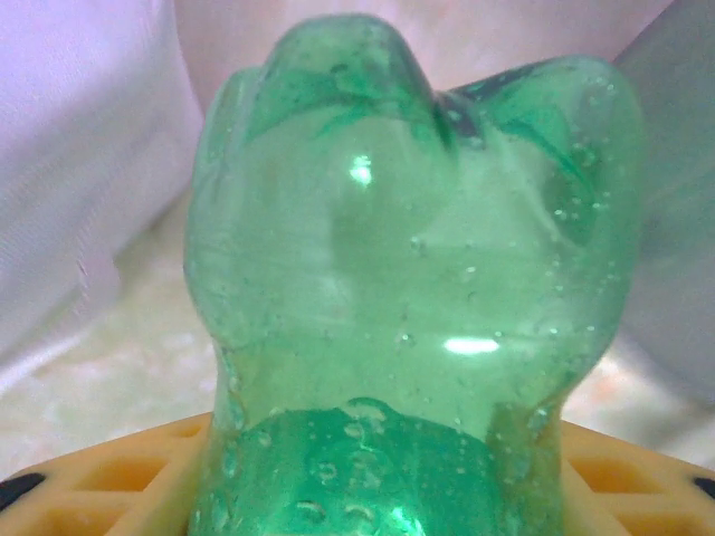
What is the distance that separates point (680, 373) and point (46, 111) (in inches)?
10.81

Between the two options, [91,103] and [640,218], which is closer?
[91,103]

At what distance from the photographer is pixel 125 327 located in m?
0.191

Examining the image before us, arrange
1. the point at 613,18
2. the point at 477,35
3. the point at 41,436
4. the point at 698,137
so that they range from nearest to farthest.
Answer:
1. the point at 698,137
2. the point at 41,436
3. the point at 477,35
4. the point at 613,18

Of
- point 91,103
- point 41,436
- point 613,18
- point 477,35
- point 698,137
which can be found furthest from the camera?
point 613,18

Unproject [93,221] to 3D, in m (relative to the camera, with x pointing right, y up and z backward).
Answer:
(-0.095, 0.016, -0.156)

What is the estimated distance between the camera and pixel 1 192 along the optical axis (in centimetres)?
11.3

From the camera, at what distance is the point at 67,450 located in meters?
0.178

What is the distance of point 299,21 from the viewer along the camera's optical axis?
237 mm

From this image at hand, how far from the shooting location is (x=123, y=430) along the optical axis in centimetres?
18.3

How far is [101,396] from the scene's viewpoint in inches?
7.25

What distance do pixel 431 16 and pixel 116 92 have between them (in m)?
0.199

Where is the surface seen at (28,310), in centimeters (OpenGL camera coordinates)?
(-12.4, -1.6, -16.3)

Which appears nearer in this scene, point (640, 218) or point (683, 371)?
point (640, 218)

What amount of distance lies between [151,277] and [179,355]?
0.038 meters

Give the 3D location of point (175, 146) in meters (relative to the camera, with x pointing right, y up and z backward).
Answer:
(-0.071, 0.047, -0.171)

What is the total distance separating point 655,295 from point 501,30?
6.94 inches

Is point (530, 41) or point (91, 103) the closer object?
point (91, 103)

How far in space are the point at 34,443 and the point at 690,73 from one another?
0.289 meters

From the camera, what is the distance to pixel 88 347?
0.187 metres

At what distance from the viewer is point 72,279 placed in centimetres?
17.1

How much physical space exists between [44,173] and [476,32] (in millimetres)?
238

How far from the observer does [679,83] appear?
0.162m
